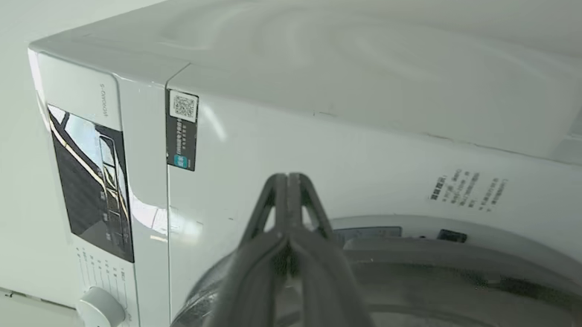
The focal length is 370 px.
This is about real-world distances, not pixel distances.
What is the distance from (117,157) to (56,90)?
7.5 centimetres

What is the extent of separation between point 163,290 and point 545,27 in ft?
2.797

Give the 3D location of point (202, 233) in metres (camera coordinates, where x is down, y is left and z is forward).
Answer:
(0.065, 0.083, 0.341)

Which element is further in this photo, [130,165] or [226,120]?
[130,165]

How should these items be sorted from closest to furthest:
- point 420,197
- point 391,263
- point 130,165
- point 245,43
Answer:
point 391,263
point 420,197
point 130,165
point 245,43

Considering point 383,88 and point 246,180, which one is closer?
point 246,180

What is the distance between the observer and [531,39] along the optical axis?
76.1cm

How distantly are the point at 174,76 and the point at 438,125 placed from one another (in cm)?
20.8

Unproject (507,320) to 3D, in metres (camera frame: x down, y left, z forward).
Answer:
(0.116, -0.158, 0.269)

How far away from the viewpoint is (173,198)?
1.073 feet

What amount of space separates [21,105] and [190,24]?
89.3cm

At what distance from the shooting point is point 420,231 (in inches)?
11.73

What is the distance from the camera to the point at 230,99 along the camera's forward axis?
270 millimetres

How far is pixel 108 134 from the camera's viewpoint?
312 millimetres

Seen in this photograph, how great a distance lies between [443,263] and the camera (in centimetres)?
25.2

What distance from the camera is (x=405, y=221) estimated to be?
297 millimetres

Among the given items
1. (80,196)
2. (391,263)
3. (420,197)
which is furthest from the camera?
(80,196)

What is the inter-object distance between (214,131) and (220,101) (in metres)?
0.025

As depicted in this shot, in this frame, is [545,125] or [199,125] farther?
[545,125]

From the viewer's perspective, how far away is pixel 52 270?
1411 millimetres

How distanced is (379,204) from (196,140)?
154mm

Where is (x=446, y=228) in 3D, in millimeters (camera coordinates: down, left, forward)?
(52, -125, 298)

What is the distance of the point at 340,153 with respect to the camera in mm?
277
